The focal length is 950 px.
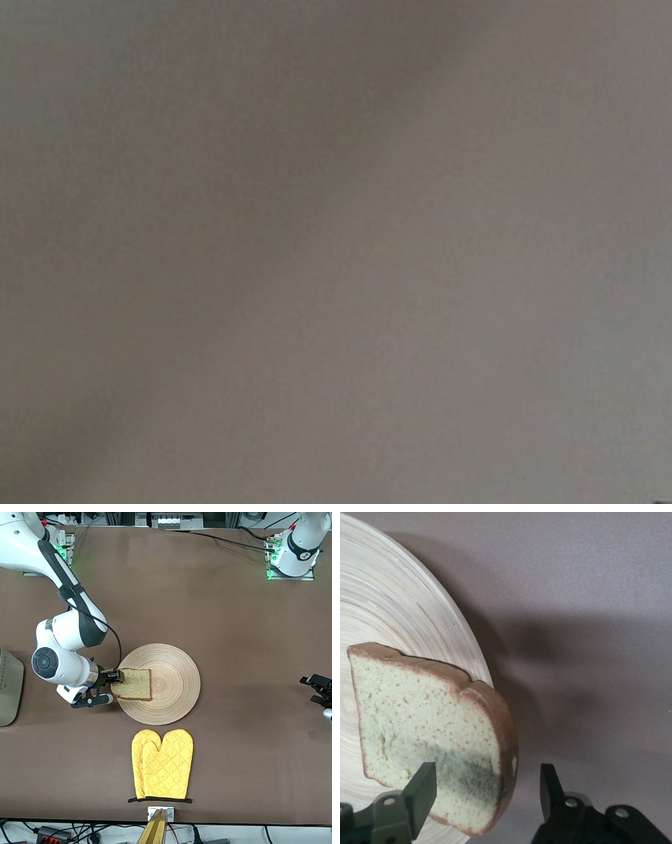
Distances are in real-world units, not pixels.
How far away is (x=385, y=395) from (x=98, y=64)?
16.3 cm

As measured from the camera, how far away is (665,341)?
18.18 inches

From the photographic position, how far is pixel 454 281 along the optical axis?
362 millimetres

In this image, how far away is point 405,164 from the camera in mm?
335

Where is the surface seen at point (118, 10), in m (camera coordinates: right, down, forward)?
(-0.059, -0.066, 0.261)

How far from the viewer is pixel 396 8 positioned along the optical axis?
31.5 centimetres

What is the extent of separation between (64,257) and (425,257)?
134mm

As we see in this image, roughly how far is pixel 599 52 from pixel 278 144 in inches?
6.30

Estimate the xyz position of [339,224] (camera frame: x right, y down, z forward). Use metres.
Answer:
(0.002, -0.010, 0.323)

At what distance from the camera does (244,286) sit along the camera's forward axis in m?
0.306

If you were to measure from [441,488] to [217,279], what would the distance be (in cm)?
14.5

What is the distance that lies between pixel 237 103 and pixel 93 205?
2.06 inches

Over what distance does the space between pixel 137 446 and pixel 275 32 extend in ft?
0.435

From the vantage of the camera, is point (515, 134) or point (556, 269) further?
point (556, 269)

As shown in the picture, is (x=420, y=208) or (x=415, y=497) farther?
(x=415, y=497)

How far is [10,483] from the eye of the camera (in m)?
0.276

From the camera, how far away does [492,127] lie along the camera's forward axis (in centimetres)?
35.6

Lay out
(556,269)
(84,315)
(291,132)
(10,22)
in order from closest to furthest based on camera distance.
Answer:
(10,22) → (84,315) → (291,132) → (556,269)

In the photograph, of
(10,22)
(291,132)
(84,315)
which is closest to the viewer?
(10,22)

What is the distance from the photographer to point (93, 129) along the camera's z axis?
0.265 meters

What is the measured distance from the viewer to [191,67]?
27.7 cm

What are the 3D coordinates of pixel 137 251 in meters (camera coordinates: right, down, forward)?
(-0.057, -0.001, 0.282)

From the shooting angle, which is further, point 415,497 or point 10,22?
point 415,497
